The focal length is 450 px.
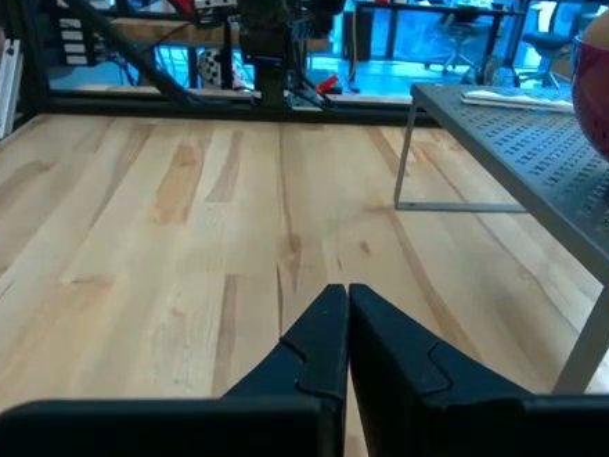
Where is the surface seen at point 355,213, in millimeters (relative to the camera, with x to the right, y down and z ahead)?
(54, -16, 485)

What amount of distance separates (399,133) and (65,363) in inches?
22.94

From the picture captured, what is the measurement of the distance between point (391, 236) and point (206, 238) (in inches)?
7.05

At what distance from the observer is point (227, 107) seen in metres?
0.722

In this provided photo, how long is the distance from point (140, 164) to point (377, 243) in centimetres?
31.5

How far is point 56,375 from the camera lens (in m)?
0.281

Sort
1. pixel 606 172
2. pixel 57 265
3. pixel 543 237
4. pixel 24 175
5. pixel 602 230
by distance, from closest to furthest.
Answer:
pixel 602 230 < pixel 606 172 < pixel 57 265 < pixel 543 237 < pixel 24 175

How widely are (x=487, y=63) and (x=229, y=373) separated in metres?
4.350

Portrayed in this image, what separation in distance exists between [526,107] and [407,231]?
0.157m

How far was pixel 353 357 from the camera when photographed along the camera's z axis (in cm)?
9.3

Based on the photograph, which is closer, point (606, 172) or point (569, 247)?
point (569, 247)

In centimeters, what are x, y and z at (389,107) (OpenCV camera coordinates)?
(14.8, -21.0, 78.3)

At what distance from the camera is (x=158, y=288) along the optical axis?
1.179 ft

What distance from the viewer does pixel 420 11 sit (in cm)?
401.3

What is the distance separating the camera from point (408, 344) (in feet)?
0.240

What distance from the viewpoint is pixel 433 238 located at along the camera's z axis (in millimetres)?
449

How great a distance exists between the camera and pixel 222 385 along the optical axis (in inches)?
11.14

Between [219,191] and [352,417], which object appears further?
[219,191]

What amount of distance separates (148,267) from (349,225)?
0.199 metres

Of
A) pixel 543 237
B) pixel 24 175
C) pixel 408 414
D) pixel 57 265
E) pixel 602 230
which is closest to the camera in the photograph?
pixel 408 414

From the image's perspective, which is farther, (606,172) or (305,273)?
(305,273)

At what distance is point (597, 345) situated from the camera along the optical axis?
19.1 cm

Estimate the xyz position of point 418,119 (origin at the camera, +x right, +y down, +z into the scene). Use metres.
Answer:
(0.192, -0.183, 0.757)
